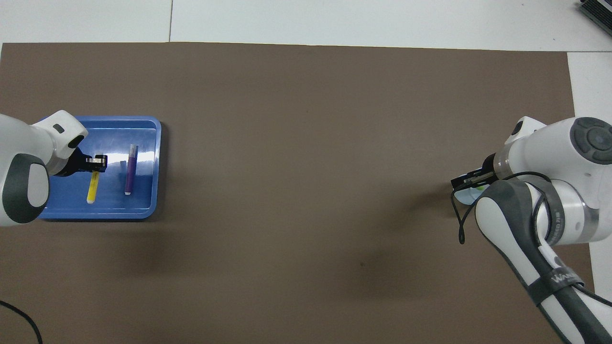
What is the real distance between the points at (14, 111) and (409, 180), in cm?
109.2
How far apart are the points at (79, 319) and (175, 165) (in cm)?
44.5
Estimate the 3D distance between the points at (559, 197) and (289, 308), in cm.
62.8
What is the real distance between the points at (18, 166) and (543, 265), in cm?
75.5
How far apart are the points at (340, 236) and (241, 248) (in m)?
0.259
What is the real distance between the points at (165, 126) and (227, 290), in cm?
46.3
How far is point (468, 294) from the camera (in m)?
0.843
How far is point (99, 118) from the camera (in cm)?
87.4
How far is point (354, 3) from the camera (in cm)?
96.2
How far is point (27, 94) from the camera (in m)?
0.901
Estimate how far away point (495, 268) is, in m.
0.852
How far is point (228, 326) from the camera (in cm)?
82.1
